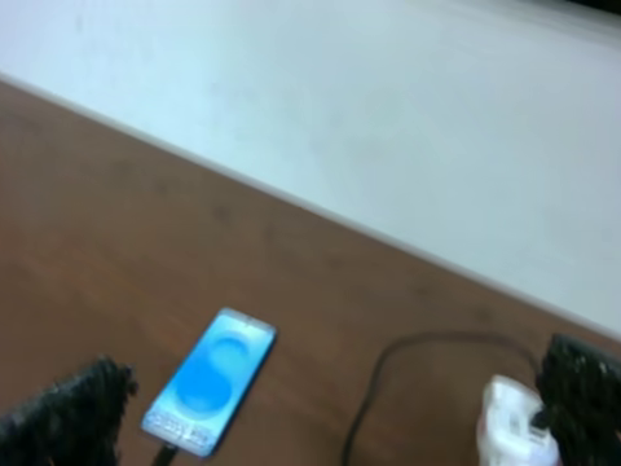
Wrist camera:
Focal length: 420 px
### With respect to the gripper, is the phone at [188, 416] located on the left or on the right?
Left

### How much up or down, in end-effector terms, separates the jaws' aim from the phone (centimetres)?
Down: 25.1 centimetres

### how much further does the gripper need to advance to be level with the phone
Measure in centimetres.
Roughly 21.3 centimetres

